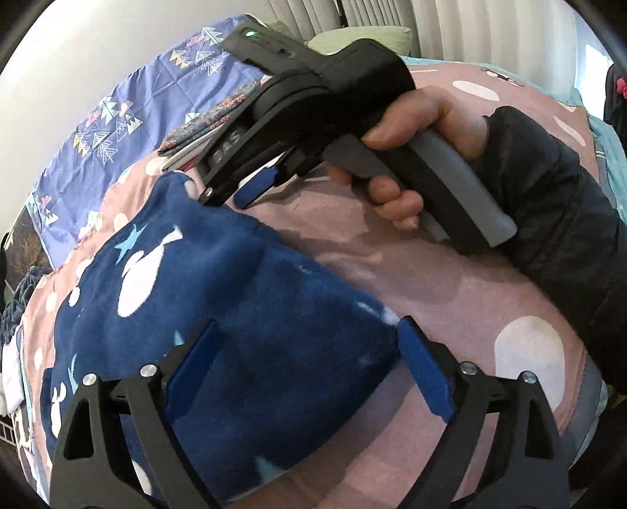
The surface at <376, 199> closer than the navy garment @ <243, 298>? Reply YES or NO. NO
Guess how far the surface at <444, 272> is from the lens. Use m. Close to 0.126 m.
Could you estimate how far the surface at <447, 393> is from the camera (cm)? Roughly 6.1 cm.
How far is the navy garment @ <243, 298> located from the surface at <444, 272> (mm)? About 114 mm apart.
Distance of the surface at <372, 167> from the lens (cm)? That's 13.7 cm.
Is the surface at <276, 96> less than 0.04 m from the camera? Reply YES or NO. NO
